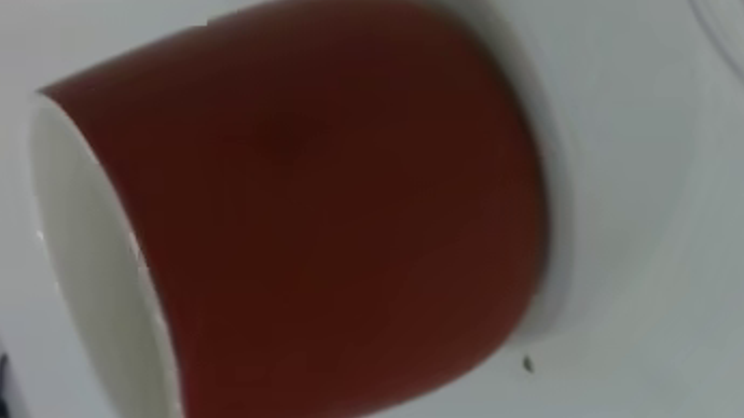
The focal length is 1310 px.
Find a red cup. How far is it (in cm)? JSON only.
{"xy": [290, 192], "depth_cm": 24.6}
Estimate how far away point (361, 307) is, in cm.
25.6
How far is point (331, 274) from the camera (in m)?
0.25
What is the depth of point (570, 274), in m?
0.28
